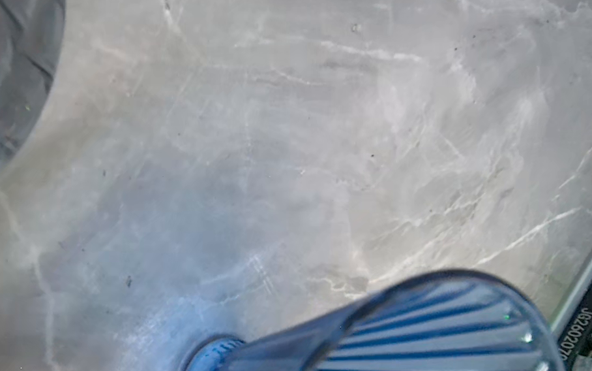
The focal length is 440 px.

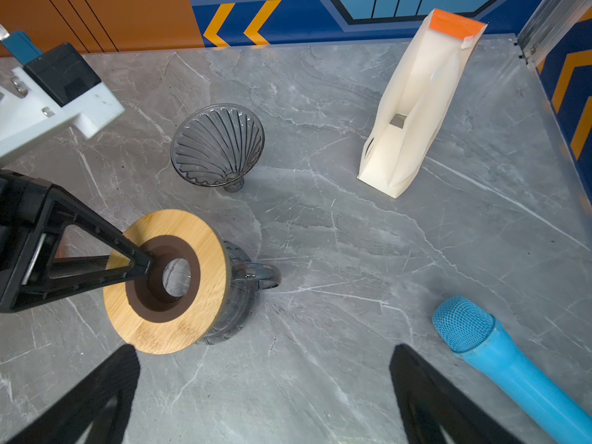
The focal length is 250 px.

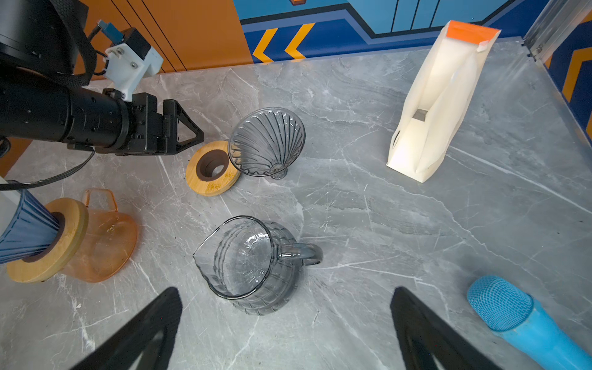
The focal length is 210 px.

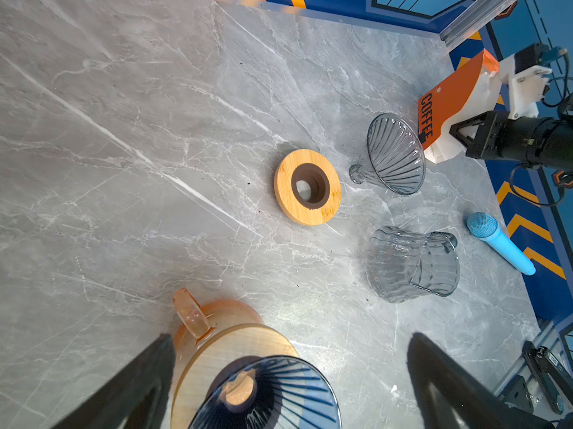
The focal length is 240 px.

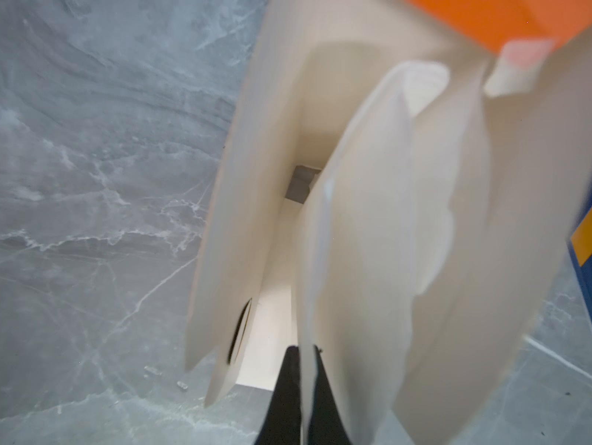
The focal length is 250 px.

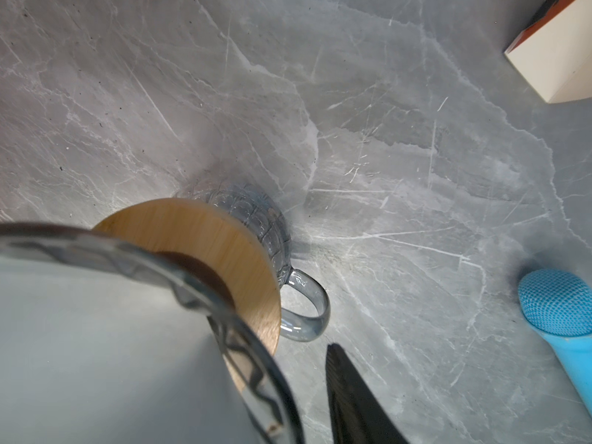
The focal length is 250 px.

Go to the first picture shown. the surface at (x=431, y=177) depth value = 21.4 centimeters
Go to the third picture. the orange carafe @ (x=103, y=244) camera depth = 35.7 centimeters
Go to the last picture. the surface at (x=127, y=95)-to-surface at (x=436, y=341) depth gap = 7.4 centimeters
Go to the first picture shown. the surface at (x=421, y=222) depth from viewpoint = 20.9 centimeters
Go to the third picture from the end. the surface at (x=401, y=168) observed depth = 36.1 centimeters
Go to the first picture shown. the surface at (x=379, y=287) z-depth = 19.4 centimeters
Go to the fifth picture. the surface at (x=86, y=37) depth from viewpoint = 16.1 centimeters
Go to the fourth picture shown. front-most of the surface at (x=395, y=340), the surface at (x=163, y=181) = the surface at (x=163, y=181)
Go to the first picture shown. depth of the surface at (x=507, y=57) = 24.7 centimeters
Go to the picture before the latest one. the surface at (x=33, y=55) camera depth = 15.7 centimeters
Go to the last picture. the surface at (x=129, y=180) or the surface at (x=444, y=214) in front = the surface at (x=129, y=180)
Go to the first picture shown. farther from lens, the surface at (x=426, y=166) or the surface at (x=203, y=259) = the surface at (x=426, y=166)
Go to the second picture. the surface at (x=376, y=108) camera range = 39.6 centimeters
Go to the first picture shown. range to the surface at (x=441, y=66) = 21.7 centimeters
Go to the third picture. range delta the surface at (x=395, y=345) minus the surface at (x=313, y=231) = -7.1 centimeters
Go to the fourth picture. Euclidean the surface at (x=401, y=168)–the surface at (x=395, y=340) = 25.1 centimeters
